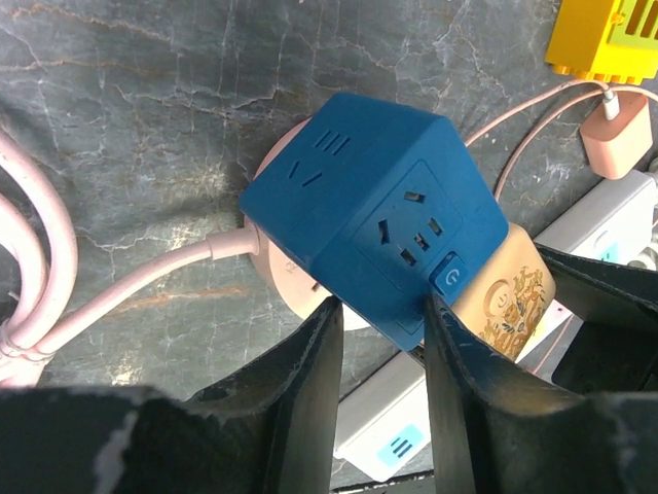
**Question:** If both were identical tools, which would look larger to this wrist camera, the plug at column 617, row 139 or the blue cube socket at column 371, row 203?
**Answer:** the blue cube socket

**Question:** If the lens is focused on the blue cube socket, should I tell the photographer to turn the focus farther or nearer to sharpen the plug?
**Answer:** farther

**Question:** Which direction, left or right as seen in the image, should the plug be nudged to get it farther from the blue cube socket?
**Answer:** right

**Question:** If you stuck a marker halfway between the blue cube socket and the plug, which side of the marker would the blue cube socket be on, right or left?
**Answer:** left

